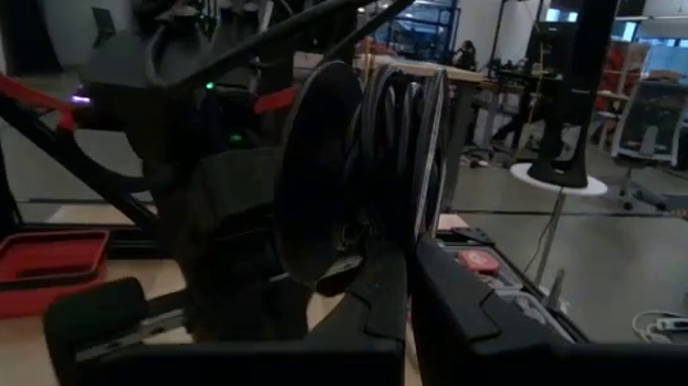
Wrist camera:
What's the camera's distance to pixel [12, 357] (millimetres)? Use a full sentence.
Seen from the camera, pixel [12, 357] lies at a depth of 424 mm.
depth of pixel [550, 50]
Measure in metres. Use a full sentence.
Pixel [550, 50] lies at roughly 3.519 m from the camera.
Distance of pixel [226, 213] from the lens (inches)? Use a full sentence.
Pixel [226, 213] has a depth from the camera of 8.6 in.
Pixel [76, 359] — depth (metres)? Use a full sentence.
The camera sees pixel [76, 359] at a depth of 0.191 m.
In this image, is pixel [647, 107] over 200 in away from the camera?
no
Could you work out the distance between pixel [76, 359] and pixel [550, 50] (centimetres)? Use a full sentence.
The vector from pixel [76, 359] to pixel [550, 50] has a length of 406.0 cm.
